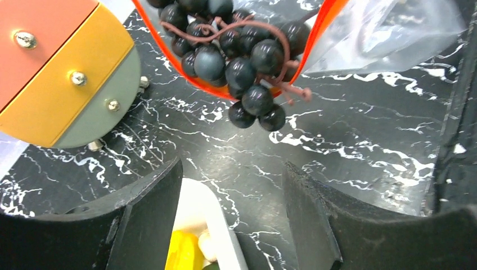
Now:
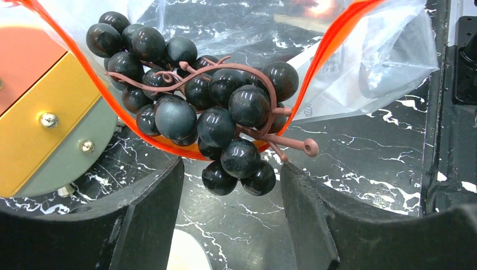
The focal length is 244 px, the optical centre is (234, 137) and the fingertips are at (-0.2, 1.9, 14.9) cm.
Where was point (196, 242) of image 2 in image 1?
[210, 192]
